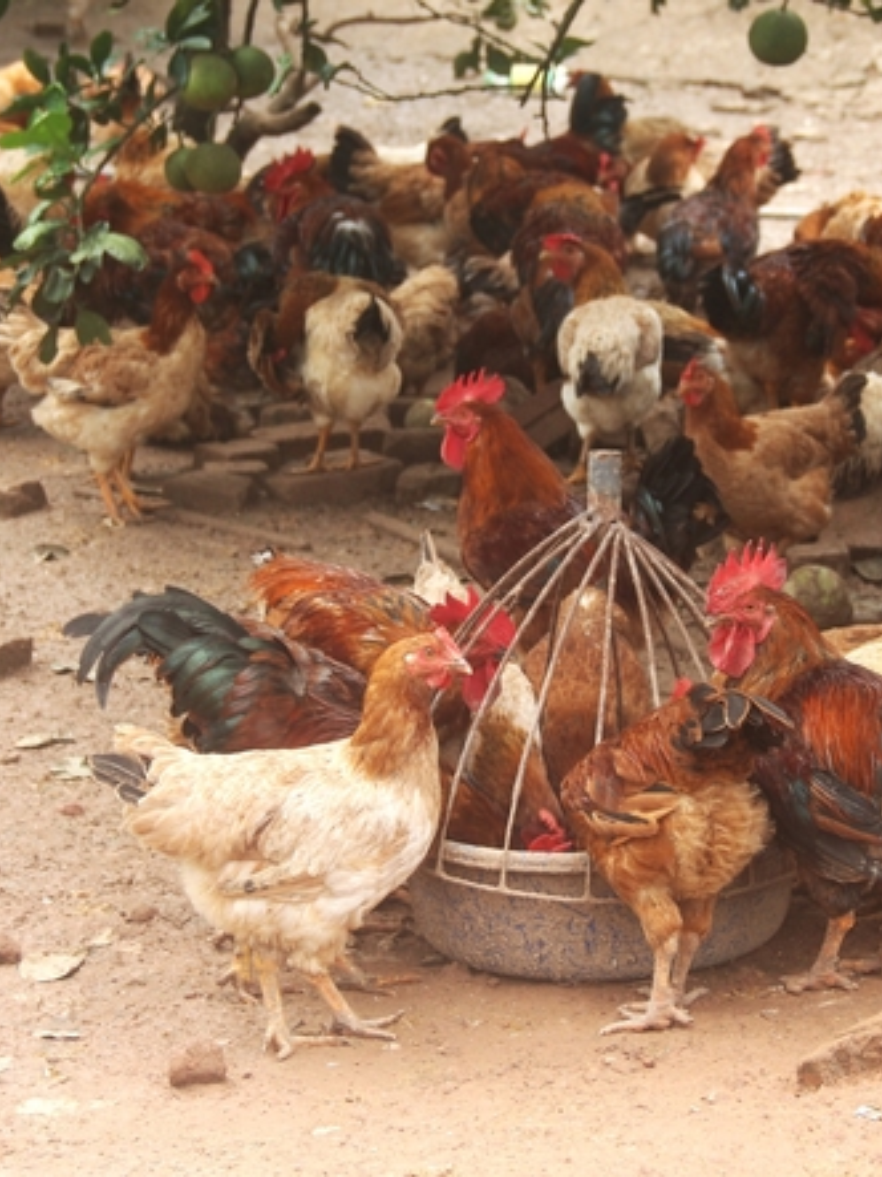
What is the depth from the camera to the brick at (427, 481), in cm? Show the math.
Opposite edges: (394, 489), (460, 477)
Physical size across the view ≈ 33.3 cm
Size in pixels = √((460 - 394)² + (489 - 477)²) = 67 px
Focal length ≈ 1780 px
Depth = focal length · physical size / size in pixels = 1780 · 33.3 / 67 = 884.7 cm
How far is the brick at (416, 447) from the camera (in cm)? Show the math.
Opposite edges: (381, 447), (441, 444)
Physical size across the view ≈ 31.2 cm
Size in pixels = √((441 - 381)² + (447 - 444)²) = 60 px
Depth = focal length · physical size / size in pixels = 1780 · 31.2 / 60 = 925.6 cm
